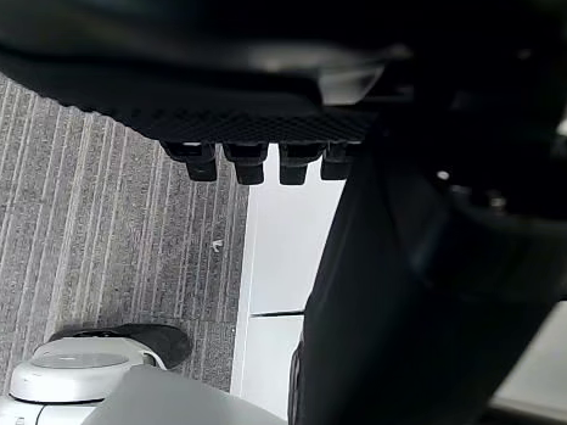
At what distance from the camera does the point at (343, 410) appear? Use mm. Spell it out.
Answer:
Sixty-two millimetres.
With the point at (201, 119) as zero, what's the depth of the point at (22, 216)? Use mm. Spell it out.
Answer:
Four hundred seventy-one millimetres.
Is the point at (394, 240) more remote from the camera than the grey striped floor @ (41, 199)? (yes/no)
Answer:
No.
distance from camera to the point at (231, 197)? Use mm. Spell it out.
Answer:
Six hundred thirty-three millimetres.
